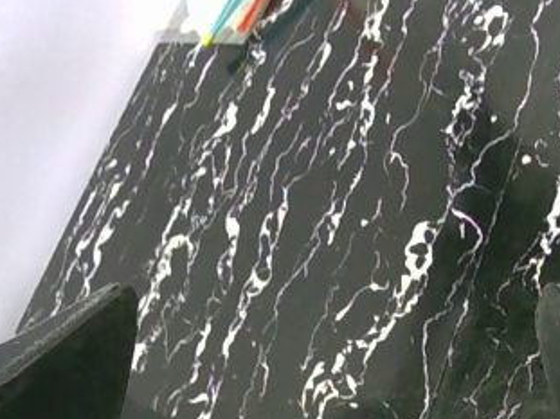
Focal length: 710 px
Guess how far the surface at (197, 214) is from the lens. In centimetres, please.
I'd estimate 71.0 centimetres.
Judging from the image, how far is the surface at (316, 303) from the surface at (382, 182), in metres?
Roughly 0.108 metres in a straight line.
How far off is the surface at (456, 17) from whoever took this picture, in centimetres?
Estimated at 57.8 centimetres.
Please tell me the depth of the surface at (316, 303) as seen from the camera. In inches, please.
Approximately 21.5 inches.
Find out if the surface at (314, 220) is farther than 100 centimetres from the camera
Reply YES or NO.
NO
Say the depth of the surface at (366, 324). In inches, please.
Looks like 19.8 inches.
